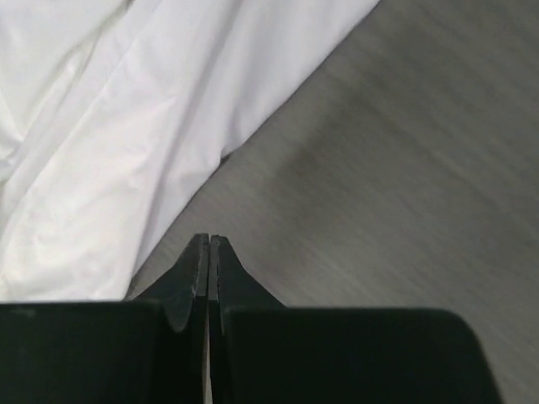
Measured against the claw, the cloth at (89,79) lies left.
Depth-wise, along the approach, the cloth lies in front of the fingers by 12.9 cm.
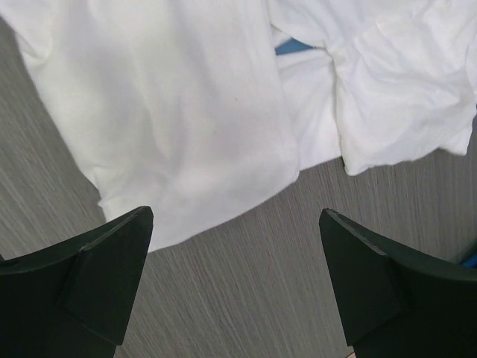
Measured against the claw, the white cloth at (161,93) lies left.
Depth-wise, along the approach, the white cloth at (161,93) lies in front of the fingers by 9.4 cm.
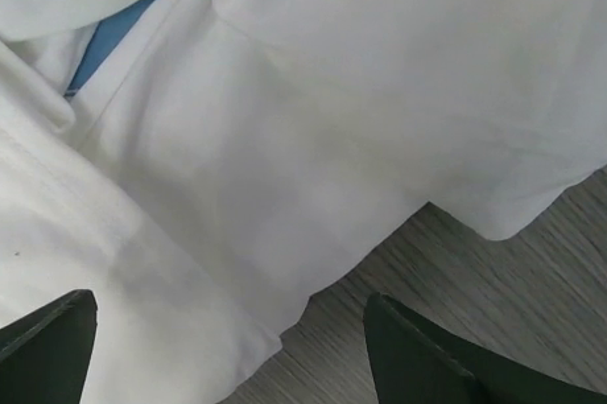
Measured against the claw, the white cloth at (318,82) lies right.
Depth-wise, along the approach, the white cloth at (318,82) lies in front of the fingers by 5.0 cm.
